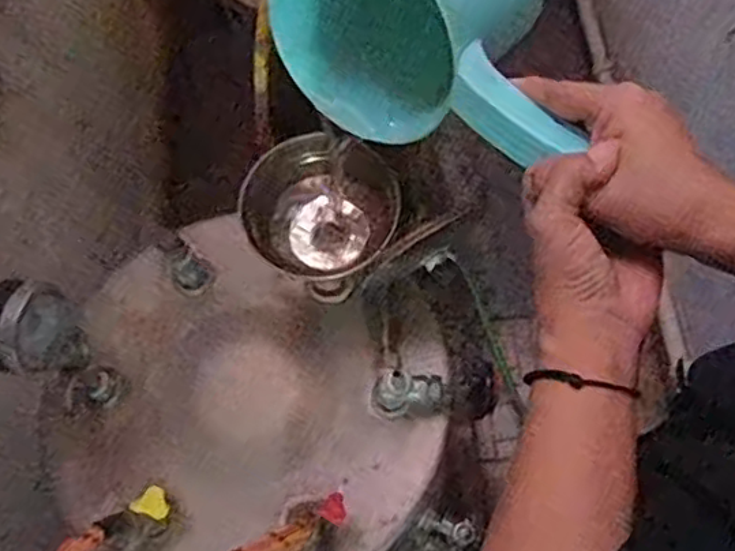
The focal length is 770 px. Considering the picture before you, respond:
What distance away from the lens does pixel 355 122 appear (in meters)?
0.515

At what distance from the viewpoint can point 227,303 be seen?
0.682 meters

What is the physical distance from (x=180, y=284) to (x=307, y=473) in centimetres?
20.1

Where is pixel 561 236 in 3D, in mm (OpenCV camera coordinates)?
(94, -19, 366)

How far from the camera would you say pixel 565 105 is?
1.305 feet

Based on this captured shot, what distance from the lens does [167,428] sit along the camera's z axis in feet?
2.111

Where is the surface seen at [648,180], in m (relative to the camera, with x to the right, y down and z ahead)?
(0.134, -0.045, 0.356)

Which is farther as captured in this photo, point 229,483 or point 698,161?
point 229,483

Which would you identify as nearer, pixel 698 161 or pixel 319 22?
pixel 698 161

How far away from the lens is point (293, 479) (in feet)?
2.035

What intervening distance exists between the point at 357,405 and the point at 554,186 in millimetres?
330

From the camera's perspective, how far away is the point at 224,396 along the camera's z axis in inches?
25.81

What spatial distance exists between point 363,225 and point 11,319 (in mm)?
256

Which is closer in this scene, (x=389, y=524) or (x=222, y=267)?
(x=389, y=524)

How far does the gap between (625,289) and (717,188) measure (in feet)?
0.212

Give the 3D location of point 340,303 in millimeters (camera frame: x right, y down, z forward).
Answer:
(-22, 25, 669)

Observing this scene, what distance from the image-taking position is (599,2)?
138.9 cm

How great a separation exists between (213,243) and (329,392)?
171mm

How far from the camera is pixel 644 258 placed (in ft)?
1.267

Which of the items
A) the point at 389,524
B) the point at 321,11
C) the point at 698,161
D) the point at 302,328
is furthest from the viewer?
the point at 302,328

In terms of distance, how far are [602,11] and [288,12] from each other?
1.059 meters

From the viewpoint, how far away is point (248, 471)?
24.72 inches

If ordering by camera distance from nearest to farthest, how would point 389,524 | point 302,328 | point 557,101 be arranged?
point 557,101, point 389,524, point 302,328
